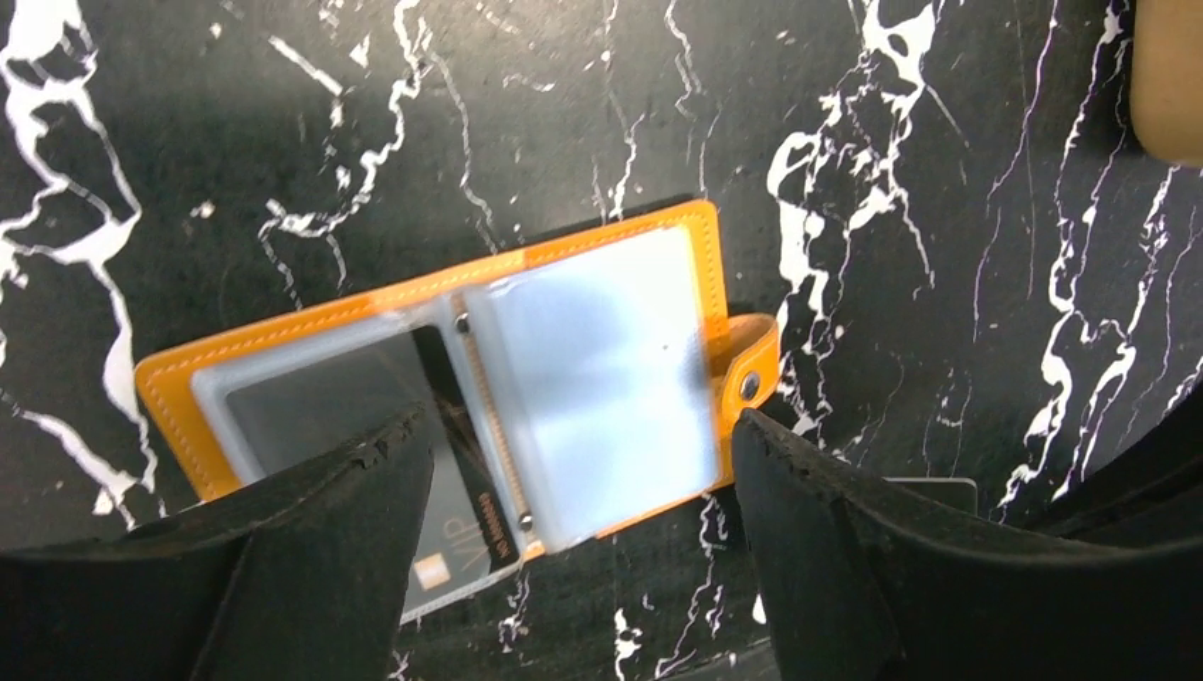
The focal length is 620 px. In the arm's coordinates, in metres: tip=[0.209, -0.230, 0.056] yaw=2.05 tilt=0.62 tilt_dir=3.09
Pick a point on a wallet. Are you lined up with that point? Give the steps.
Wallet: pixel (569, 353)
Where the gripper would land if lowered vertically: (544, 372)
Gap right in the picture ≈ 0.008 m
Gap up in the picture ≈ 0.005 m
Picture right, in the arm's axes = (cos(yaw), sin(yaw)) = (cos(2.05), sin(2.05)) = (-0.461, 0.887)
Picture up, in the arm's axes = (-sin(yaw), cos(yaw)) = (-0.887, -0.461)
Move = gap right × picture right + gap up × picture up = 0.008 × (-0.461, 0.887) + 0.005 × (-0.887, -0.461) = (-0.008, 0.005) m
Target = tip + move = (0.209, -0.230) + (-0.008, 0.005) = (0.201, -0.225) m
Length of the move = √((-0.008)² + 0.005²) = 0.009 m
Lined up (within 0.02 m)? 0.009 < 0.02, so yes
